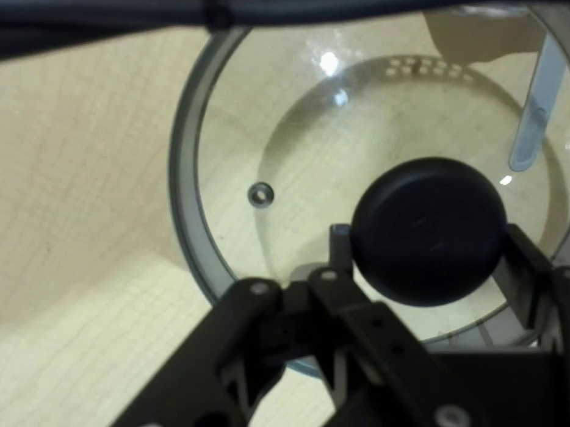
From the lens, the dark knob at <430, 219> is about 5.9 inches away.
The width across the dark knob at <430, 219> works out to 2.1 inches.
